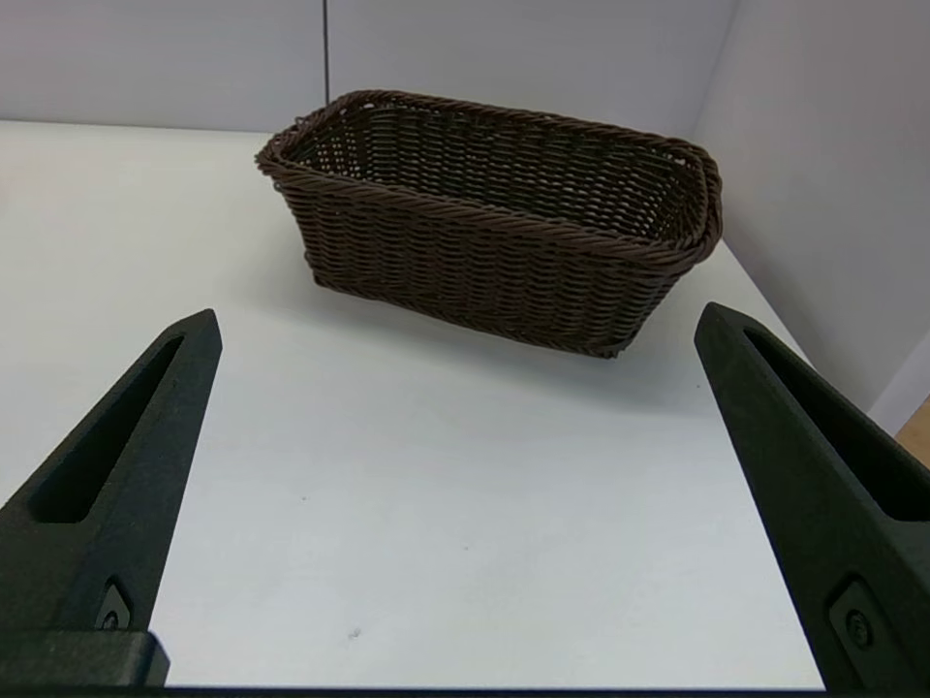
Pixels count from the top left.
how wide the dark brown basket at (490, 219) is? Answer in a sentence.
Answer: The width of the dark brown basket at (490, 219) is 262 millimeters.
How far off is the dark brown basket at (490, 219) from whoever took this picture? Answer in a sentence.
Answer: The distance between the lens and the dark brown basket at (490, 219) is 350 millimeters.
